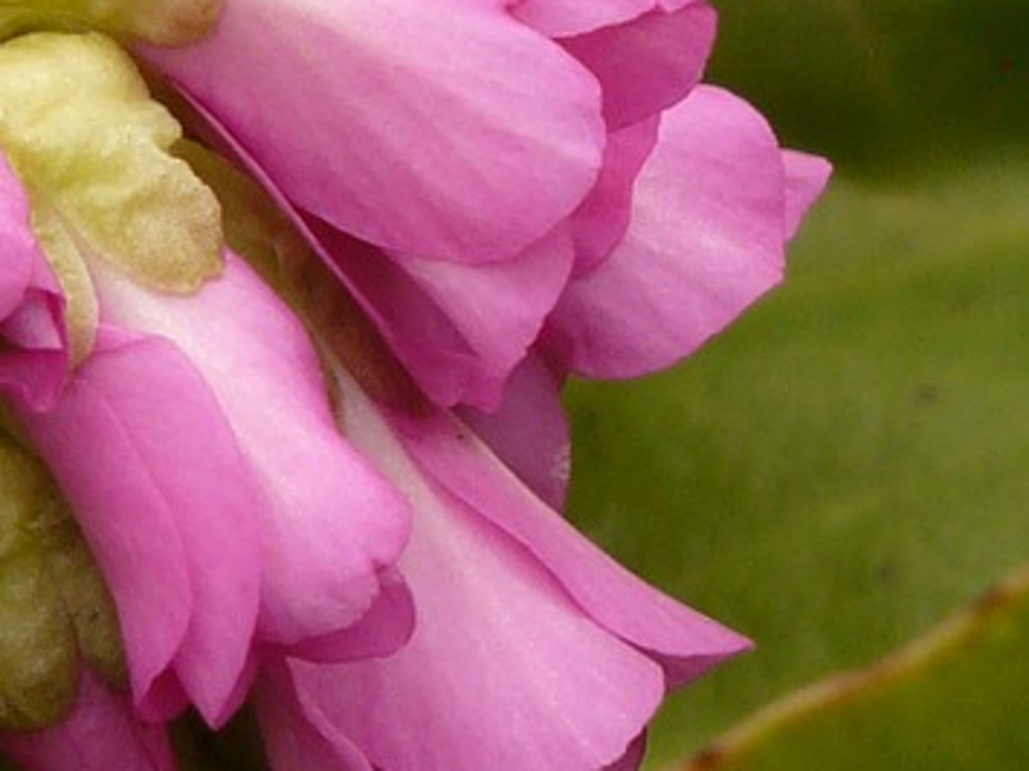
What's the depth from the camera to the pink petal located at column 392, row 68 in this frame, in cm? The depth of the pink petal located at column 392, row 68 is 14.5 centimetres.
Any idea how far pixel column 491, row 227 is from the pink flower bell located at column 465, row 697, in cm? Straight-line distance, pixel column 491, row 227 to the pink flower bell located at column 465, row 697: 1.6 centimetres.
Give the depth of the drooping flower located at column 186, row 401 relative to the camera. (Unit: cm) The range from the camera to the drooping flower located at column 186, row 401 is 14.3 centimetres.
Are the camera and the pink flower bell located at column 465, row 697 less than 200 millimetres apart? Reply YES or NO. YES.
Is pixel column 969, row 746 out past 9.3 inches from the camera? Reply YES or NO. NO.
